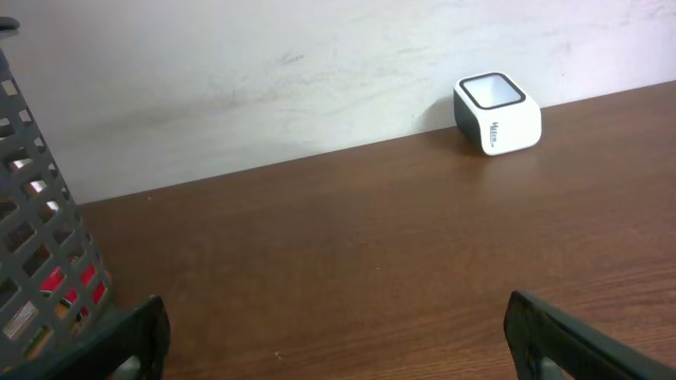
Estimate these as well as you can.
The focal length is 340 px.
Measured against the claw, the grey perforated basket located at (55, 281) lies left.
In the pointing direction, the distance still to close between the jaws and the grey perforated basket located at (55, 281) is 5.4 in.
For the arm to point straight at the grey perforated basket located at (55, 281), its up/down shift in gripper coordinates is 4.3 in down.
